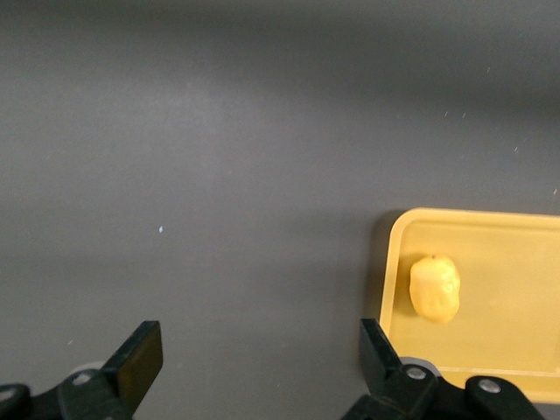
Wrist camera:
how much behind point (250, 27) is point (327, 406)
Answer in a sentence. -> Point (327, 406) sits 9.0 cm further back.
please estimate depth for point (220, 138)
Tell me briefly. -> Estimated at 43.8 cm.
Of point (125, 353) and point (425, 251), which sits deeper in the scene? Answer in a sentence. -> Point (425, 251) is further.
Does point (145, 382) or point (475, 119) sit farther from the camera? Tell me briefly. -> Probably point (475, 119).
